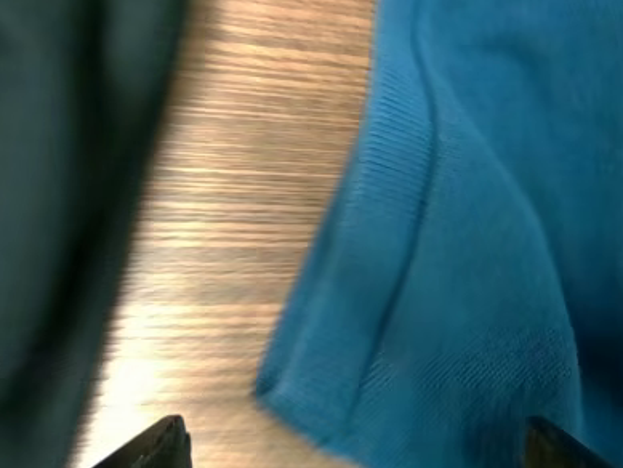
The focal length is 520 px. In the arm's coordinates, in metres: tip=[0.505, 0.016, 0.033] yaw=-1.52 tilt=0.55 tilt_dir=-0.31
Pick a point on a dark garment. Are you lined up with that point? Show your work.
Dark garment: at (12, 61)
Going straight down, the gripper lands at: (328, 403)
Offset right in the image ≈ -0.065 m
Offset up in the image ≈ 0.069 m
Image right, in the arm's axes = (cos(yaw), sin(yaw)) = (cos(-1.52), sin(-1.52)) = (0.051, -0.999)
Image up, in the arm's axes = (-sin(yaw), cos(yaw)) = (0.999, 0.051)
Move = offset right · image right + offset up · image up = -0.065 · (0.051, -0.999) + 0.069 · (0.999, 0.051) = (0.066, 0.068) m
Target = tip + move = (0.505, 0.016) + (0.066, 0.068) = (0.571, 0.084) m
Length of the move = √(0.066² + 0.068²) = 0.095 m
Lined up (within 0.02 m)? 0.095 ≥ 0.02, so no
